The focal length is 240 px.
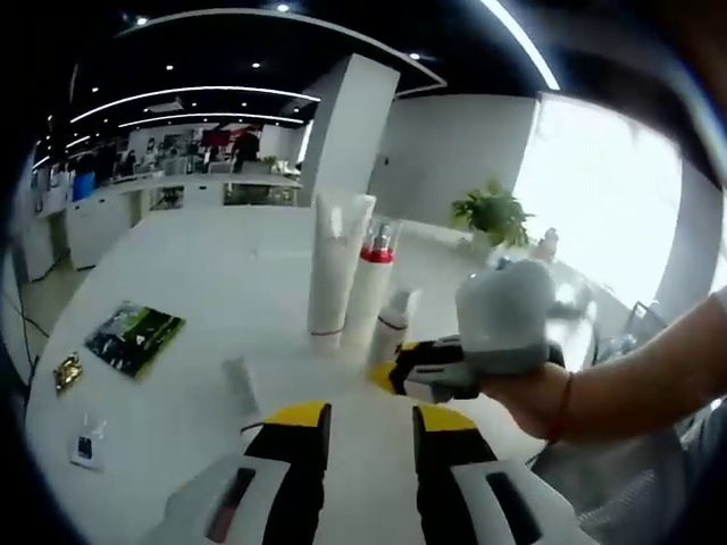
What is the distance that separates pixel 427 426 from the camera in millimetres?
85

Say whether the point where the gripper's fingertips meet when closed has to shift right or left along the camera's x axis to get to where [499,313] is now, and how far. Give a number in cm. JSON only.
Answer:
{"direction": "right", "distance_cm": 8.4}

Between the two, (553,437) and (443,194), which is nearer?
(553,437)

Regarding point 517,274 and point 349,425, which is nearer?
point 517,274

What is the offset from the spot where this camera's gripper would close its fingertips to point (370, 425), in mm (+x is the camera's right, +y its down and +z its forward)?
(0, 78, 86)

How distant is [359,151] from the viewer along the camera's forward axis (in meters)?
2.449

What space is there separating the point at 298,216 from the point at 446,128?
250.0 cm

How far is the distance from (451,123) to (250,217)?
8.823 ft

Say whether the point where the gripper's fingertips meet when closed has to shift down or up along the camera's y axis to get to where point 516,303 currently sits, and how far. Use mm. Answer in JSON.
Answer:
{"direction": "up", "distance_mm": 44}

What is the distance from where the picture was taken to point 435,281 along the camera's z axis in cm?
58.6

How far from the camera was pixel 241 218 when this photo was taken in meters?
0.696

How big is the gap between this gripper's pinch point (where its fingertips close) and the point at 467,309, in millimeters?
87

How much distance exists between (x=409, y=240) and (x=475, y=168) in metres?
1.950

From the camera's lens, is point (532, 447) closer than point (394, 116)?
Yes

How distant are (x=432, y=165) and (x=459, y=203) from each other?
6.427 ft

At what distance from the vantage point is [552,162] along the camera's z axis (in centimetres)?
157.4

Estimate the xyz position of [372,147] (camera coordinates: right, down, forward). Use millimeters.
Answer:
(-15, -1756, 2482)

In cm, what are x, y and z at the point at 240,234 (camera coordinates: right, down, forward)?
(-36.1, -16.2, 56.7)

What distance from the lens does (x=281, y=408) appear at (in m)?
0.201

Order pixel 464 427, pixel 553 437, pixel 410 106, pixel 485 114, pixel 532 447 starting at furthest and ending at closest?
pixel 410 106 → pixel 485 114 → pixel 532 447 → pixel 553 437 → pixel 464 427

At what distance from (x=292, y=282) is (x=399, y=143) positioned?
3.223 metres

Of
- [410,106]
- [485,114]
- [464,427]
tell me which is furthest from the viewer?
[410,106]

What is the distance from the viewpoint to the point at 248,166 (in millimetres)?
2519

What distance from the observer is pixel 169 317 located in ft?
0.791

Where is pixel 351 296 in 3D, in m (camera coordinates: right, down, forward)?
(-0.025, 0.003, 0.278)

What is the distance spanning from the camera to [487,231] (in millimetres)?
897

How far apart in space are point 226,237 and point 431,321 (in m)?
0.528
